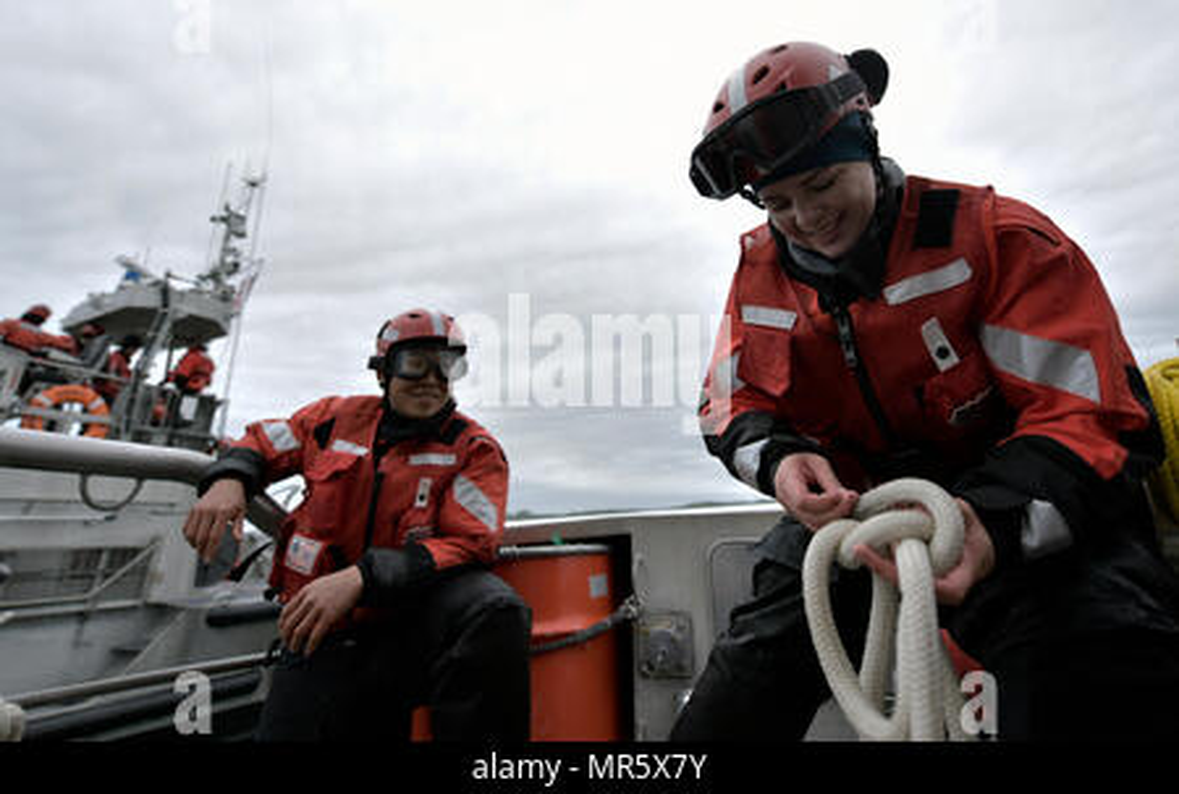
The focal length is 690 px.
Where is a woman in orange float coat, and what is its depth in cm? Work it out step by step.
Position in the image: (383, 556)
Edge pixels: (383, 326), (404, 735)
Size in the image = √((404 - 383)² + (735 - 326)²) = 410 px
Actual size ≈ 82.9 cm
Depth = focal length · actual size / size in the image = 690 · 82.9 / 410 = 139.5 cm
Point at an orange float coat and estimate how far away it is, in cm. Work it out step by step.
Position in the image: (936, 362)
Edge pixels: (716, 352), (1141, 378)
Size in the image = √((1141 - 716)² + (378 - 352)²) = 426 px
Actual size ≈ 58.1 cm
Depth = focal length · actual size / size in the image = 690 · 58.1 / 426 = 94.1 cm
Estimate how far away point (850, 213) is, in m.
0.971
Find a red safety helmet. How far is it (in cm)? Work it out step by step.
Position in the image: (782, 111)
Edge pixels: (690, 174), (873, 51)
Size in the image = √((873 - 690)² + (174 - 51)²) = 220 px
Actual size ≈ 31.2 cm
Depth = focal length · actual size / size in the image = 690 · 31.2 / 220 = 97.9 cm
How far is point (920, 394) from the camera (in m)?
0.958
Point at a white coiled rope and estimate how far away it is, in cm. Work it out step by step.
Position in the image: (892, 614)
Edge pixels: (886, 483), (897, 740)
Size in the image = √((897 - 886)² + (740 - 483)²) = 257 px
Actual size ≈ 28.2 cm
Depth = focal length · actual size / size in the image = 690 · 28.2 / 257 = 75.7 cm
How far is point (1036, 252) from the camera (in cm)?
88.9
